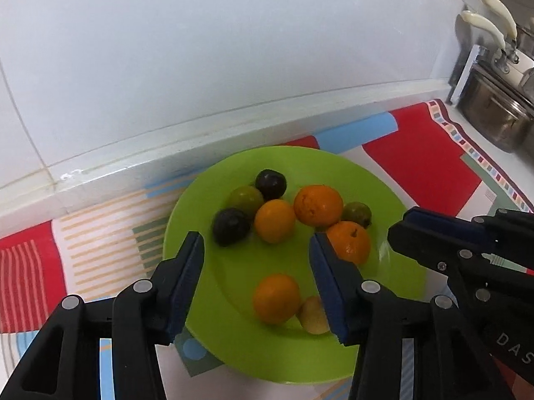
If the two vertical halves of the frame changed places, would the part of the green plate near (397,285) be found to the left of the centre line? yes
Sorting the image centre and the green plate near (397,285) by x descending, which comes first, the object or the centre? the object
